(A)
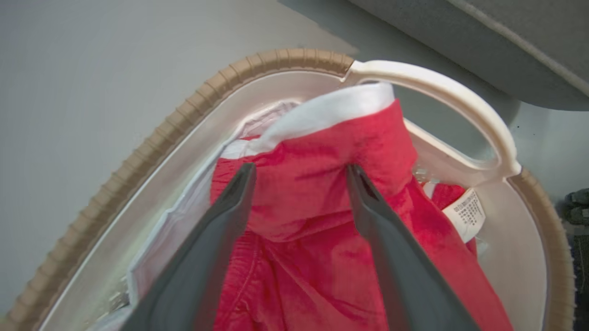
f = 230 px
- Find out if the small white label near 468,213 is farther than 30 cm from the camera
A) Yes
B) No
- B)
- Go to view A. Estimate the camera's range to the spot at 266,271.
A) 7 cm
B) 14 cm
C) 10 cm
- B)
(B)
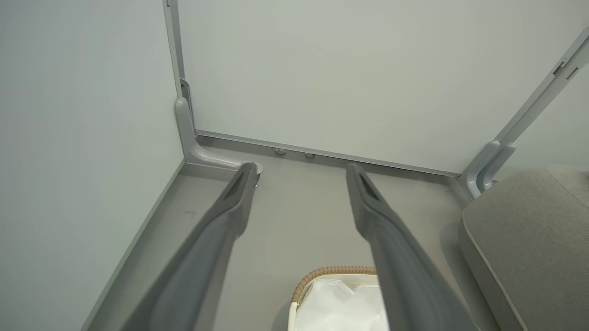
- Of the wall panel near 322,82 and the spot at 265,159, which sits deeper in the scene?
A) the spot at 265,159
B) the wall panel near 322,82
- A)
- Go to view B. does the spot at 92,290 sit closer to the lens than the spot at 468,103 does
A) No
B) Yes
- B)
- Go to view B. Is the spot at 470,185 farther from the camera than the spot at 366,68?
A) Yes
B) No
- A)
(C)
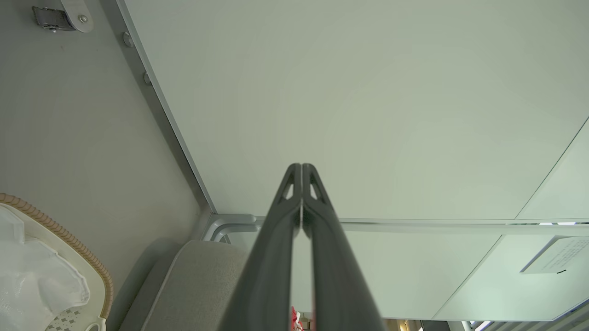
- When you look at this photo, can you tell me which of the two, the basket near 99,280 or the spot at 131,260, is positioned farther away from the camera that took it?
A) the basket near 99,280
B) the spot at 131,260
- B)
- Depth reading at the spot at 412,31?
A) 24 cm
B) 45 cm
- B)
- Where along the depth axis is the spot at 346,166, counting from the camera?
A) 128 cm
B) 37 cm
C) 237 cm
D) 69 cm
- D)
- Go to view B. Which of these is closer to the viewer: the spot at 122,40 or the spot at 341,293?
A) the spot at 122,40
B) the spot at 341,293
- A)
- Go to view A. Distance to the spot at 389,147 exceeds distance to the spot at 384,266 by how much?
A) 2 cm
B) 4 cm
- B)
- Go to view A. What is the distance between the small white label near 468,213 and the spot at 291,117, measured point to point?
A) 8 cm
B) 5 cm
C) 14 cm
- C)
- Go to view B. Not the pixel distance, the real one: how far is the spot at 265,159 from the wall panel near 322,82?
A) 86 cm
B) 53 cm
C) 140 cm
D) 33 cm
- D)
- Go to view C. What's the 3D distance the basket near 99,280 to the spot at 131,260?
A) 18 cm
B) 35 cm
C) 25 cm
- C)
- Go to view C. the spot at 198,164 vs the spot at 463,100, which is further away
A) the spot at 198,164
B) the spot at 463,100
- A)
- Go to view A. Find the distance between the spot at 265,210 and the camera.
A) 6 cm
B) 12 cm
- B)
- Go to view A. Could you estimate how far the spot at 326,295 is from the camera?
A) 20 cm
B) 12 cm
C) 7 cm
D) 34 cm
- B)
